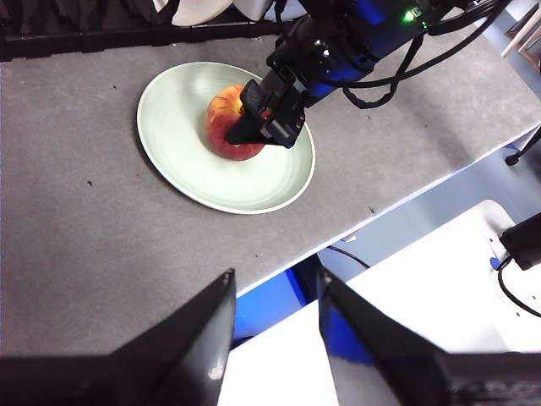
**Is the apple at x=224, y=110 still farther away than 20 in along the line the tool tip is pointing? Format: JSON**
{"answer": false}

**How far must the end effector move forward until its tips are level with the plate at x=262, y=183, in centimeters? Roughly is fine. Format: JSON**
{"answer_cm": 30}

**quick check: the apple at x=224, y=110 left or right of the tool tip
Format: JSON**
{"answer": "left"}

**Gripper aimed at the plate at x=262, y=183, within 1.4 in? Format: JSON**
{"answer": false}

